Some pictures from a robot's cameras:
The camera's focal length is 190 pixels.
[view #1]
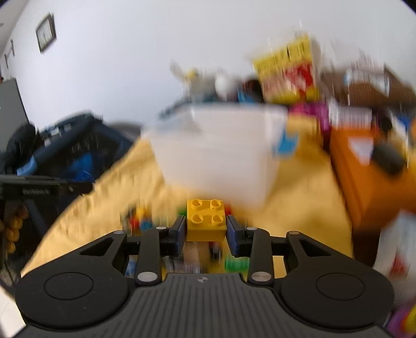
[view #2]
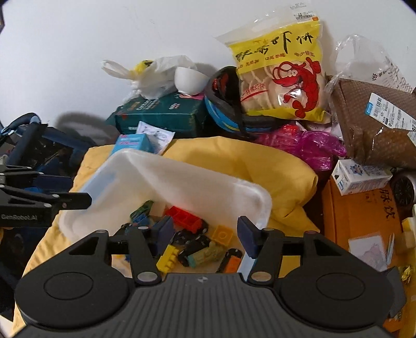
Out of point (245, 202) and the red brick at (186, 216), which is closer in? point (245, 202)
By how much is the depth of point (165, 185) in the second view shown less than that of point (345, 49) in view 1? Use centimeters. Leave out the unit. 9.2
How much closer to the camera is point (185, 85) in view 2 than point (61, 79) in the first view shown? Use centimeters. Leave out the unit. 47.7
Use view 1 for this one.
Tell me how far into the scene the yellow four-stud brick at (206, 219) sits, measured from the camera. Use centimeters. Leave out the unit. 12.9
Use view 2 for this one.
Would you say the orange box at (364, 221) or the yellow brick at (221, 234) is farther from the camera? yellow brick
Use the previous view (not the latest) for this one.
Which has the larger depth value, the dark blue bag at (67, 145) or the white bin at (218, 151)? dark blue bag
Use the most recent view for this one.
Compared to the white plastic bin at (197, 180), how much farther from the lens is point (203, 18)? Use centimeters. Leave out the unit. 12.4
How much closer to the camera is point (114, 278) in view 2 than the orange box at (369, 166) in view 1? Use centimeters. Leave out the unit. 19.4
